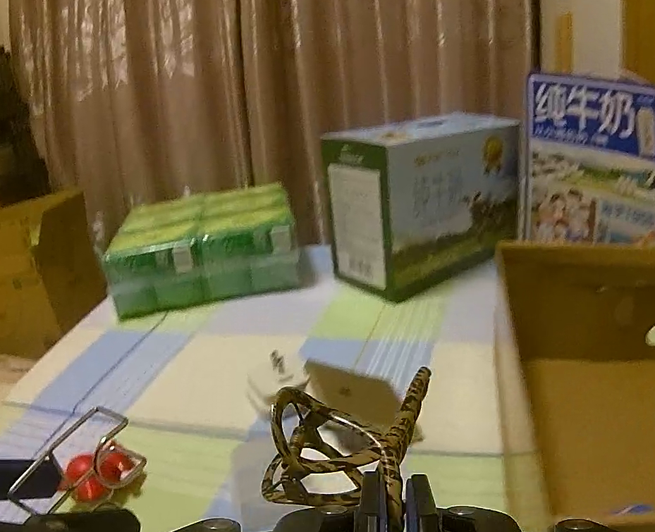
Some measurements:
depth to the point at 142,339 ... 65 centimetres
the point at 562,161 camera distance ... 65 centimetres
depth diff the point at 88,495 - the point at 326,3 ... -114 centimetres
